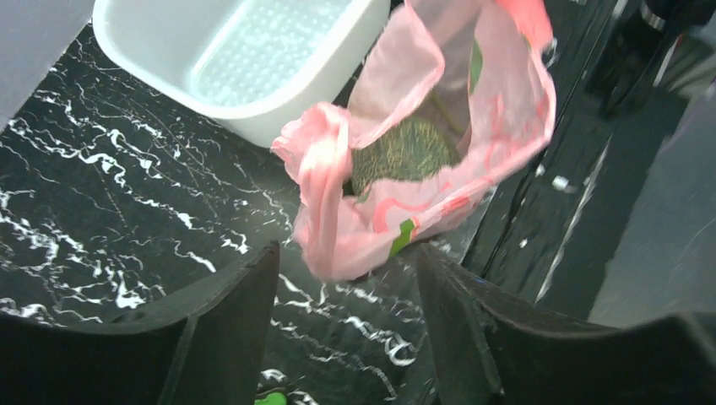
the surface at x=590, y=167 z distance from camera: 45.1 cm
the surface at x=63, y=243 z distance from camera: 50.3 cm
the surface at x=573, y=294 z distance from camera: 41.5 cm
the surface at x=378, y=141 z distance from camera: 35.8 cm
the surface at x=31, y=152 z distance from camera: 54.7 cm
